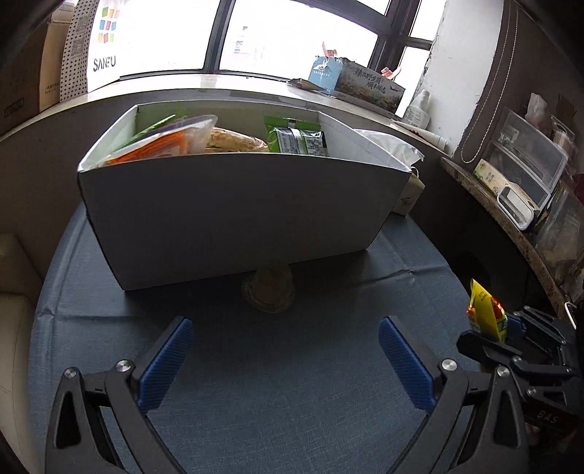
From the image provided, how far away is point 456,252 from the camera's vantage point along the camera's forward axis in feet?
3.44

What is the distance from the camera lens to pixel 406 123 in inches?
23.47

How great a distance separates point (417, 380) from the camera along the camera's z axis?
2.61 inches

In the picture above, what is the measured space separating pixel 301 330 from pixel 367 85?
0.82m

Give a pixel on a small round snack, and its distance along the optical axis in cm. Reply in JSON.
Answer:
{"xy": [268, 292], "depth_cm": 20.4}

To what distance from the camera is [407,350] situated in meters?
0.08

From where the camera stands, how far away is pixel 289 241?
205 millimetres

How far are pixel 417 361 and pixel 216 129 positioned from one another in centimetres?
25.8

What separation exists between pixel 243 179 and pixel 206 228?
0.04m

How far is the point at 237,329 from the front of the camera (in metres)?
0.17

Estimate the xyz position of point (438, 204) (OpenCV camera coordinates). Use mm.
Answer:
(568, -181, 696)

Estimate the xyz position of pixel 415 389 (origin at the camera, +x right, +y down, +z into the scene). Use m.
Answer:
(0.051, 0.054, 0.066)

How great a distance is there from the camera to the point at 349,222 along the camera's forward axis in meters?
0.22

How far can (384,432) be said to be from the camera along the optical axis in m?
0.13

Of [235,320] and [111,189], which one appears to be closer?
[111,189]

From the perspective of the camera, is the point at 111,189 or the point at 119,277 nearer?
the point at 111,189

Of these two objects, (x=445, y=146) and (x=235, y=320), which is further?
(x=445, y=146)

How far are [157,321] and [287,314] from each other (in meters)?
0.11
